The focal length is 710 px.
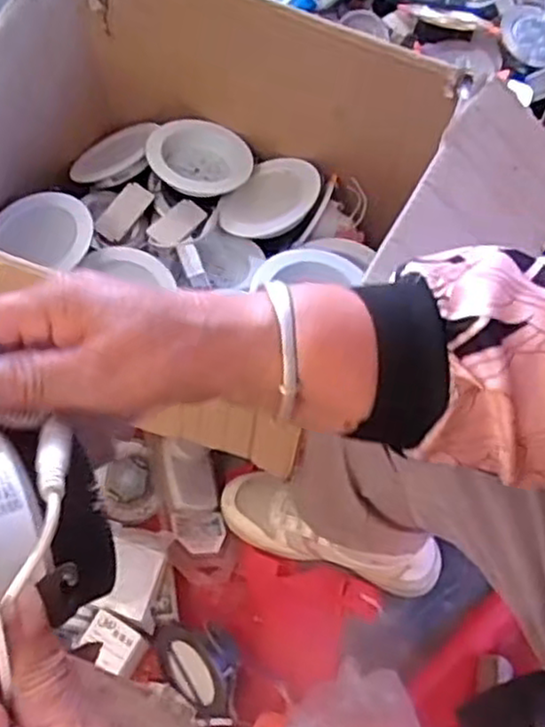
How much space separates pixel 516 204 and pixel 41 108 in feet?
1.998

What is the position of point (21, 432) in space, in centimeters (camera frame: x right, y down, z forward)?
(-10.3, 2.8, 28.6)

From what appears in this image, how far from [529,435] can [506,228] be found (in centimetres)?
36.6

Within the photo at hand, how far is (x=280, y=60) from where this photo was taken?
0.783 metres

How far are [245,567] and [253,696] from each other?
12.8cm

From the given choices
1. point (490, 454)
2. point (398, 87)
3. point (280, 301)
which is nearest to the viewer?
point (280, 301)

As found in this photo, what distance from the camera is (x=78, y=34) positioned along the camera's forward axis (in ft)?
2.800

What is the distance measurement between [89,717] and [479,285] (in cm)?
23.5

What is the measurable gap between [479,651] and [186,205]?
61.8 cm

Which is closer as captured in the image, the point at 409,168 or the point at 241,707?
the point at 241,707

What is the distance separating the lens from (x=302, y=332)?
0.305 m

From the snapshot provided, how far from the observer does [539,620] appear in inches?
18.03

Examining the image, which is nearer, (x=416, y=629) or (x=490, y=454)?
(x=490, y=454)

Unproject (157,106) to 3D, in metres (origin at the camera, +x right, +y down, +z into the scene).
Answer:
(-0.160, -0.358, 0.957)

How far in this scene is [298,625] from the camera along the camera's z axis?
2.548 ft

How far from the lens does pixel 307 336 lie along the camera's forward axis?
306 millimetres

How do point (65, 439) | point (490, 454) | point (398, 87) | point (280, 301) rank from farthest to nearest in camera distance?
1. point (398, 87)
2. point (490, 454)
3. point (280, 301)
4. point (65, 439)

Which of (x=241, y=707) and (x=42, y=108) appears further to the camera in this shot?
(x=42, y=108)

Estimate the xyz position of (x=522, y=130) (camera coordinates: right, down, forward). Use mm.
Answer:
(231, -220, 675)

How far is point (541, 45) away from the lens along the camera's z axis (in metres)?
0.856

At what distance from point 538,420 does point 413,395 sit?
0.188 feet

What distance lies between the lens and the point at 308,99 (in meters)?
0.810

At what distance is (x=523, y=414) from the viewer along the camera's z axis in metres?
0.337
